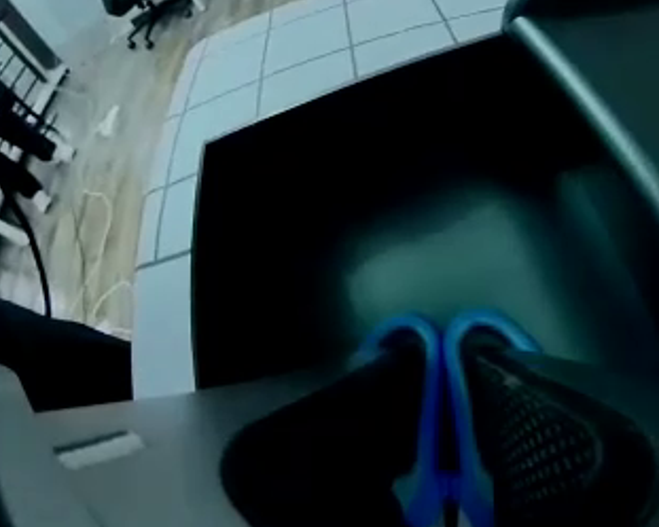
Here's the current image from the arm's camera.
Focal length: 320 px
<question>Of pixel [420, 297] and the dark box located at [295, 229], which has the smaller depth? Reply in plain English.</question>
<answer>Between the dark box located at [295, 229] and pixel [420, 297], the nearer to the camera turns out to be pixel [420, 297].</answer>
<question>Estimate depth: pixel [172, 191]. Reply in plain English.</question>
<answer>The camera sees pixel [172, 191] at a depth of 0.209 m.</answer>
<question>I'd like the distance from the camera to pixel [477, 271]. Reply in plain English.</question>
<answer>Pixel [477, 271] lies at roughly 0.127 m from the camera.</answer>
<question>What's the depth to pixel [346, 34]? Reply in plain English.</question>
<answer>The distance from the camera to pixel [346, 34] is 0.193 m.</answer>
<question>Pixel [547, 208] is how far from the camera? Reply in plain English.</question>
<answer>From where the picture was taken, pixel [547, 208] is about 0.118 m away.</answer>
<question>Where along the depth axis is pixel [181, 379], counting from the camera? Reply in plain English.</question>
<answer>As far as I can tell, pixel [181, 379] is 0.172 m from the camera.</answer>
